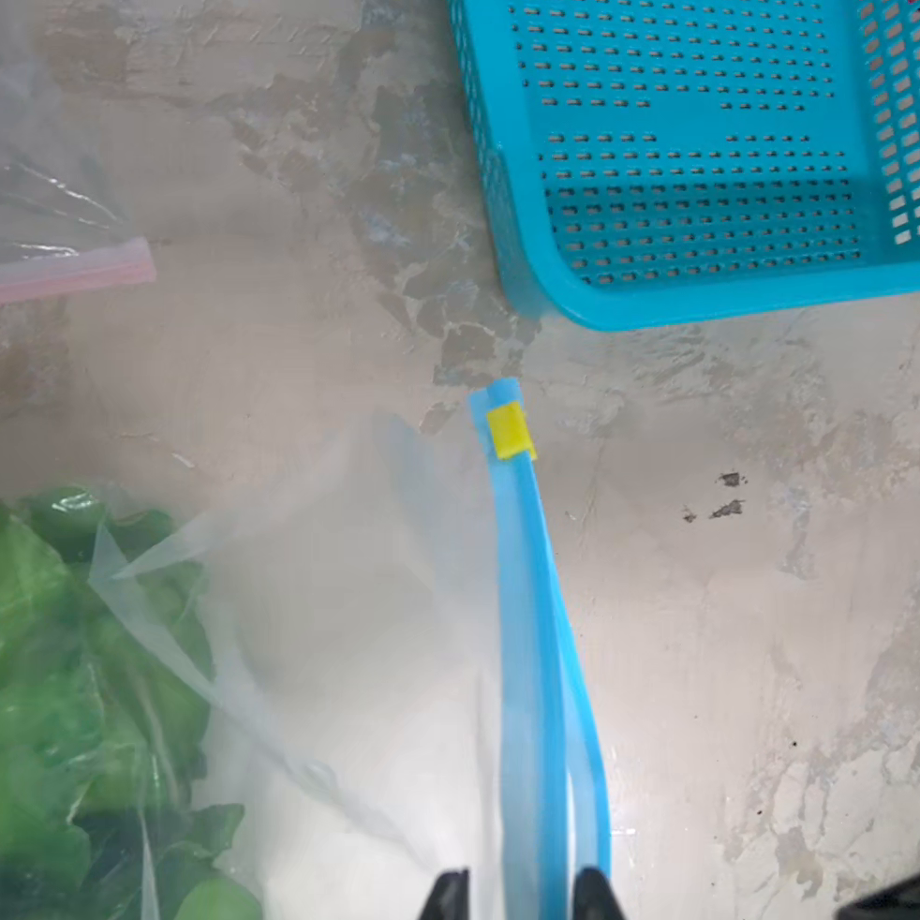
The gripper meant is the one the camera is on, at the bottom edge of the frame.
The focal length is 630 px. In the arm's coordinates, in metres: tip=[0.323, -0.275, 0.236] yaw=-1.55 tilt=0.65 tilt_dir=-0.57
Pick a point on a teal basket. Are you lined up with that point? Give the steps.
Teal basket: pixel (737, 151)
Where the gripper would land if it went straight down: (525, 895)
Error right in the image ~ 0.231 m
Error up in the image ~ 0.290 m
Image right, in the arm's axes = (cos(yaw), sin(yaw)) = (cos(-1.55), sin(-1.55)) = (0.021, -1.000)
Image up, in the arm's axes = (-sin(yaw), cos(yaw)) = (1.000, 0.021)
Move = error right * image right + error up * image up = 0.231 * (0.021, -1.000) + 0.290 * (1.000, 0.021) = (0.295, -0.225) m
Goal = tip + move = (0.323, -0.275) + (0.295, -0.225) = (0.618, -0.500) m
Distance to move = sqrt(0.295**2 + (-0.225)**2) = 0.371 m
Lined up (within 0.02 m)? 0.371 >= 0.02, so no
